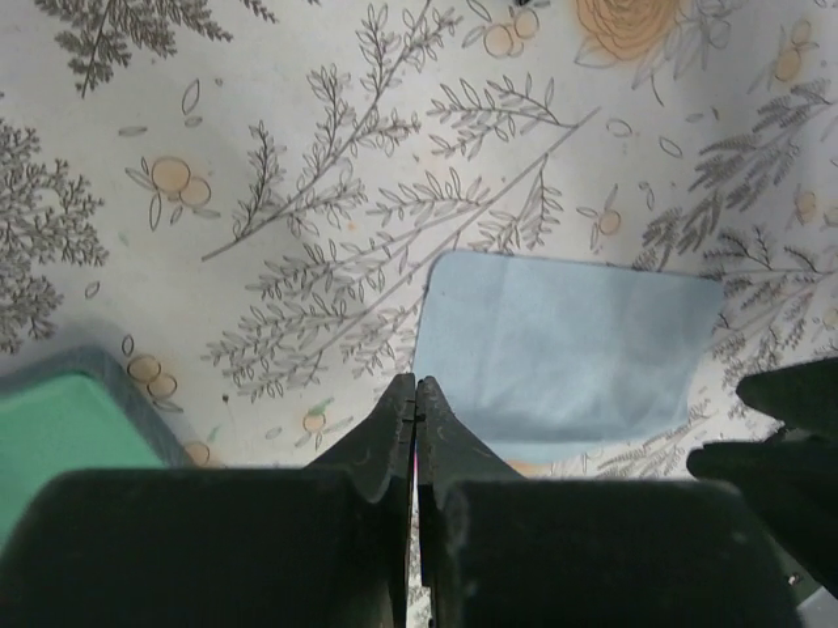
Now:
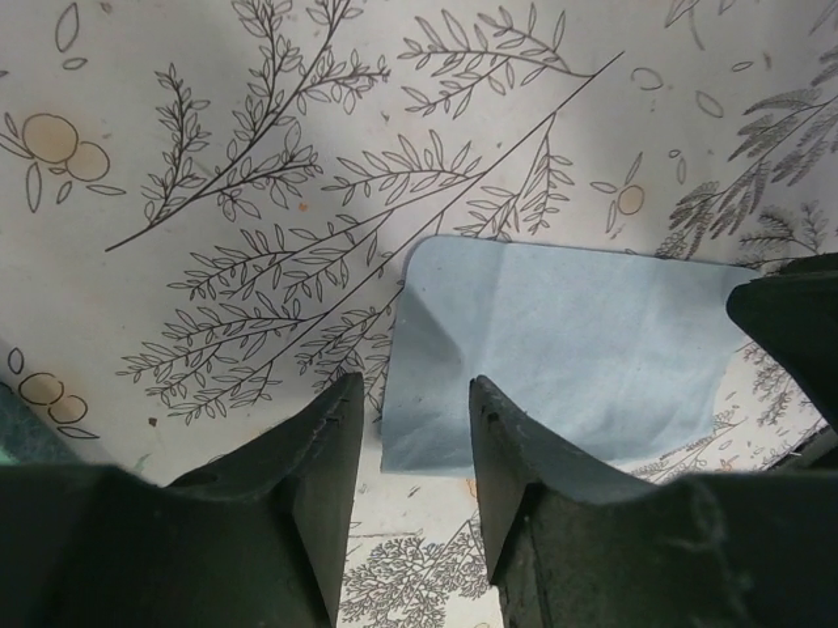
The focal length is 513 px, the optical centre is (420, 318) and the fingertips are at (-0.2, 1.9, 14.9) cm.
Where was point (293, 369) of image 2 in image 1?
[338, 357]
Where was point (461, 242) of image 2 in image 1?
[473, 255]
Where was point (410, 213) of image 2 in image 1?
[434, 232]
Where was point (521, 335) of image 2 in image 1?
[522, 333]
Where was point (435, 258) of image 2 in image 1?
[453, 268]
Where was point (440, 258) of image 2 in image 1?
[457, 268]
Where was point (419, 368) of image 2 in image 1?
[438, 358]
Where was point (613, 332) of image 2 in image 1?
[598, 332]
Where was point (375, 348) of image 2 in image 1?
[403, 341]
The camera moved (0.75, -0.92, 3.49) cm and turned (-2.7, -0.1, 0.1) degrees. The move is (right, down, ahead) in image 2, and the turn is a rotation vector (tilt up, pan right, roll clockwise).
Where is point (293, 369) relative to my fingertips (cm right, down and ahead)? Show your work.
In image 1: (338, 357)
Lens distortion: small
Without the rotation = (338, 357) rotated by (2.7, 0.1, -0.1) degrees = (339, 333)
Shift in x = 339 - 293 = 46 px
Pixels from centre = 339 - 420 = -81 px
Depth = (focal length * move right - pixels from centre * move ahead) / shift = (513 * 0.75 - (-81) * 3.49) / 46 = (384.75 - (-282.69)) / 46 = 667.44 / 46 = 14.5 cm
Right of the camera = (x - centre x) * depth / focal length = (293 - 420) * 14.5 / 513 = -3.6 cm
Down from the camera = (y - centre y) * depth / focal length = (369 - 318) * 14.5 / 513 = 1.4 cm
Offset = (right, down, depth) - fingertips = (-3.6, 1.4, 14.5) - (-0.2, 1.9, 14.9) = (-3.4, -0.5, -0.4) cm
Between the fingers? maybe
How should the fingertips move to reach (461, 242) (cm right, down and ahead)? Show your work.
In image 1: (473, 255)
Lens distortion: small
Without the rotation = (473, 255) rotated by (2.7, 0.1, -0.1) degrees = (474, 230)
Shift in x = 474 - 461 = 13 px
Pixels from centre = 474 - 420 = 54 px
Depth = (focal length * move right - pixels from centre * move ahead) / shift = (513 * 0.75 - 54 * 3.49) / 13 = (384.75 - 188.46) / 13 = 196.29 / 13 = 15.1 cm
Right of the camera = (x - centre x) * depth / focal length = (461 - 420) * 15.1 / 513 = 1.2 cm
Down from the camera = (y - centre y) * depth / focal length = (242 - 318) * 15.1 / 513 = -2.2 cm
Offset = (right, down, depth) - fingertips = (1.2, -2.2, 15.1) - (-0.2, 1.9, 14.9) = (1.4, -4.1, 0.2) cm
Between the fingers? no
